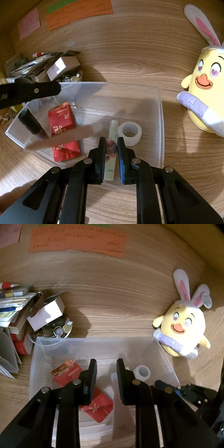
**Question:** Estimate the distance from the camera to the small white carton located at 47,313.
**Answer:** 0.168 m

**Question:** How far away from the viewer does the spot at 32,376 sit?
**Answer:** 0.108 m

**Question:** dist the small white carton located at 47,313 to the spot at 62,267?
**Answer:** 0.106 m

**Question:** Along the viewing direction, how far away is the spot at 87,417?
**Answer:** 0.151 m

**Question:** Which object has the greater depth, the spot at 189,382 or the spot at 71,386?
**Answer:** The spot at 189,382

**Question:** Can you tell me which is farther away, the spot at 169,297 or the spot at 62,267?
**Answer:** The spot at 169,297

**Question:** Camera distance of the spot at 154,333?
**Answer:** 0.338 m

